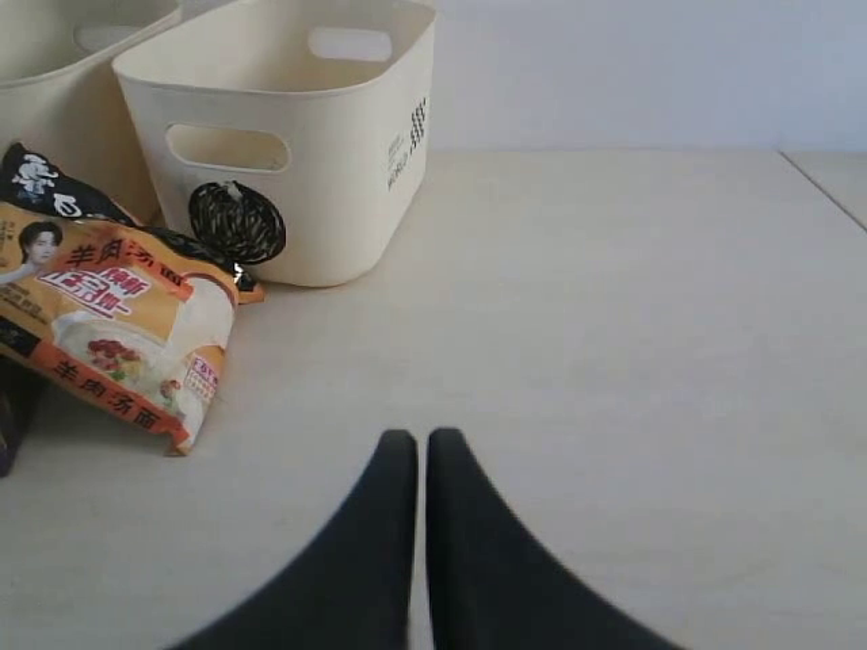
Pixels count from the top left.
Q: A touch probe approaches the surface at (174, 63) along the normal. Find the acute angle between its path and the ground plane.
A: approx. 8°
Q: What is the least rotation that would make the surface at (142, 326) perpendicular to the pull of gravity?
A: approx. 45°
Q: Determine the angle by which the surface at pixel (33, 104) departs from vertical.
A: approx. 3°
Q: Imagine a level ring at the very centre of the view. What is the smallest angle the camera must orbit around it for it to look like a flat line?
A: approx. 38°
